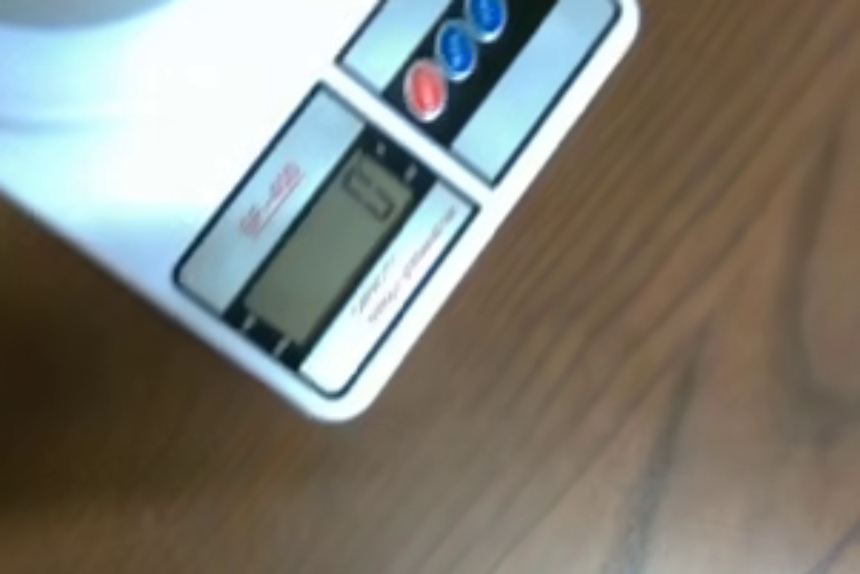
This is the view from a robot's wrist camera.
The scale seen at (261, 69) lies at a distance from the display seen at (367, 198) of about 1.7in.
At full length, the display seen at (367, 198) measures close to 2.0in.
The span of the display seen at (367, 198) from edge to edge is 0.8in.
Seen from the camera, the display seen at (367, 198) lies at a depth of 9.8in.
